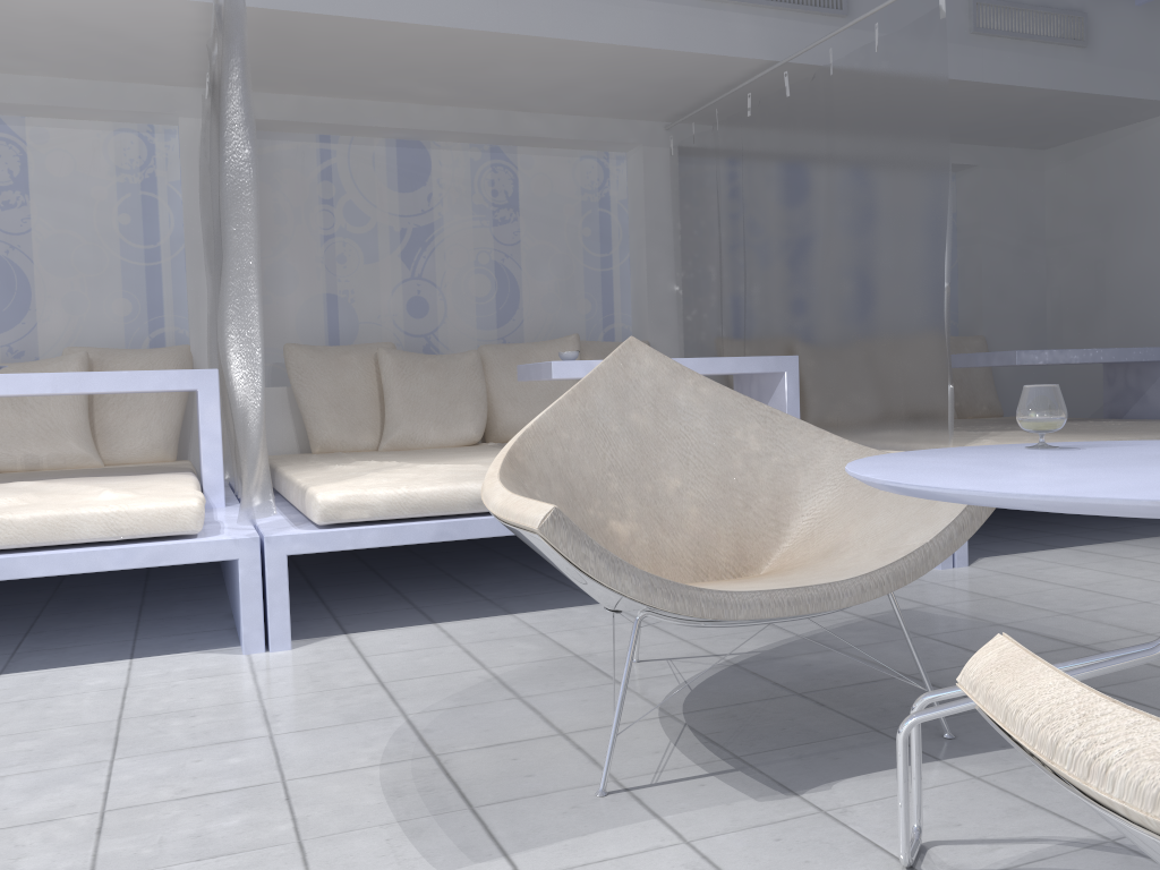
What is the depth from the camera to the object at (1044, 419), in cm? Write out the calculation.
Opposite edges: (1041, 384), (1041, 448)
True size parallel to the image plane ~ 9.3 cm
Apparent size = 448 - 384 = 64 px
Focal length ~ 1000 px
Depth = focal length * true size / apparent size = 1000 * 9.3 / 64 = 145.3 cm
